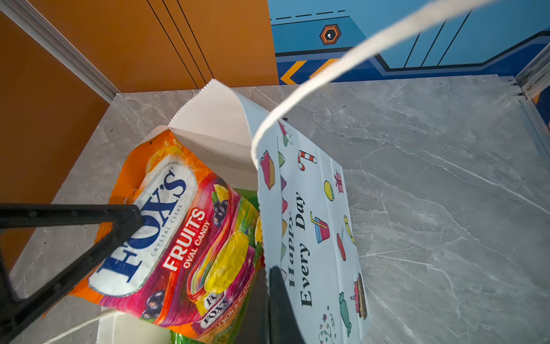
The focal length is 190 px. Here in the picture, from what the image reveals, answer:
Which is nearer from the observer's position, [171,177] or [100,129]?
[171,177]

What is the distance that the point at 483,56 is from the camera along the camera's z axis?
0.439 metres

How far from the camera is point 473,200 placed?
13.66 inches

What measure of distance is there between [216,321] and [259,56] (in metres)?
0.535

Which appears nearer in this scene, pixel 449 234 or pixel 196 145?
pixel 196 145

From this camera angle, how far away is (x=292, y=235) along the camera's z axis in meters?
0.130

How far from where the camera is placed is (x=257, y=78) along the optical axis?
578 millimetres

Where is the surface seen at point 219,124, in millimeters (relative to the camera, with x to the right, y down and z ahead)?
(-38, -30, 150)

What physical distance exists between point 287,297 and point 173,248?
0.096 metres

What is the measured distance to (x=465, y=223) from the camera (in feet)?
1.095

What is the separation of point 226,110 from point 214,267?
0.346ft

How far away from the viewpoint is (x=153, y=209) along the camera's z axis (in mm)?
138

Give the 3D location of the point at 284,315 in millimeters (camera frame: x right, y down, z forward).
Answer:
(5, 47, 65)

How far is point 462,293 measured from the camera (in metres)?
0.296

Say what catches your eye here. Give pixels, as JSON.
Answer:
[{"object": "white cord handle", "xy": [357, 53]}]

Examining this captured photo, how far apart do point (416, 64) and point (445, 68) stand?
0.226 ft

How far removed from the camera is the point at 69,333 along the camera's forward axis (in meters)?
0.373

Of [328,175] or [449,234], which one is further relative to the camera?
[449,234]
